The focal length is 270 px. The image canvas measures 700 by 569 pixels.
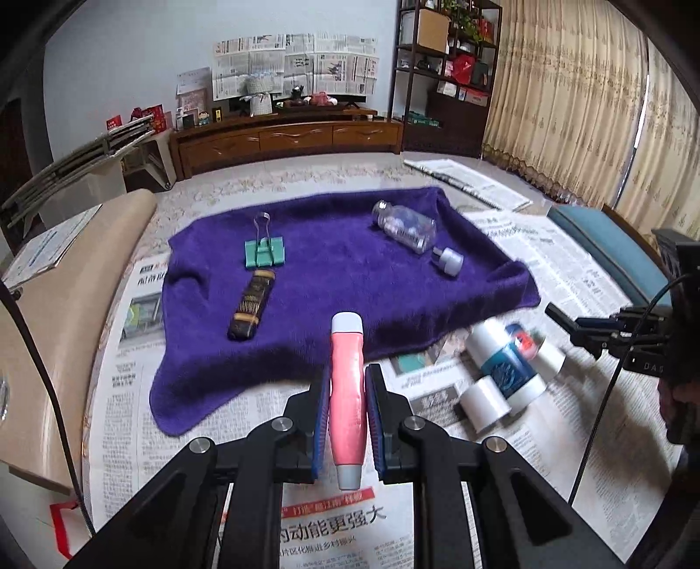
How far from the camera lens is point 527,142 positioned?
1763 mm

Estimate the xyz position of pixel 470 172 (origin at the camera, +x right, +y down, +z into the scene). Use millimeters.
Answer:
(318, -338, 577)

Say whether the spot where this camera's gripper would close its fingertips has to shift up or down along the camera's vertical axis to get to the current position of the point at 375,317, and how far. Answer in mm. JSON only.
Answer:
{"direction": "up", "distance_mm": 26}

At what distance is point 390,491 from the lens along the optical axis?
13.9cm

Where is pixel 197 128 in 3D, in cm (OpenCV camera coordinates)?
(-105.3, -124.7, 139.1)

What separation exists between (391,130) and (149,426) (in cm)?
237.5

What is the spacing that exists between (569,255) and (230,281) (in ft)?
1.73

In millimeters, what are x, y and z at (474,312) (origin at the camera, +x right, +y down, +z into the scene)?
(115, 7, 223)

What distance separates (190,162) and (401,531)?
219.3 cm

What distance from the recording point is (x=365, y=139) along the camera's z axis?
6.171 ft

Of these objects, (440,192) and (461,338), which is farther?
(440,192)

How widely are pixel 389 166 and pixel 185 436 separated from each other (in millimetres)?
592

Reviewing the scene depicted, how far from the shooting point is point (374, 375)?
0.11 meters

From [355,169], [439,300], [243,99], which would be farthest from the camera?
[243,99]

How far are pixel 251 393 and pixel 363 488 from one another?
4.04 inches

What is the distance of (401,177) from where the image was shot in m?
0.49

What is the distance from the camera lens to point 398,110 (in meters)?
2.03

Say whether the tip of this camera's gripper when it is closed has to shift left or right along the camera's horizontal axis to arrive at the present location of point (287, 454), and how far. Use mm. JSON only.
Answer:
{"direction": "left", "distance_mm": 17}

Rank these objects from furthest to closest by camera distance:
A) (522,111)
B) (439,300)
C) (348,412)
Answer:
(522,111) → (439,300) → (348,412)

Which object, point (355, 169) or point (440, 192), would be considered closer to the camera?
point (440, 192)

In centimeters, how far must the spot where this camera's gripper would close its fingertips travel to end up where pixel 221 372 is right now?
9.2

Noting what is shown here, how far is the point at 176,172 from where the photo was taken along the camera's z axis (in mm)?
1541

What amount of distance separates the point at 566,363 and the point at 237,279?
35.2 cm

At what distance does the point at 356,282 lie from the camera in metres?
0.26

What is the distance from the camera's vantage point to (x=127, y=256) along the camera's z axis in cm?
28.5

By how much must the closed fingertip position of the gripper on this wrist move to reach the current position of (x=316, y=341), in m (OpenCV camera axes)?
(-0.020, -0.011, 0.045)

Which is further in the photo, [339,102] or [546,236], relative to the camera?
[339,102]
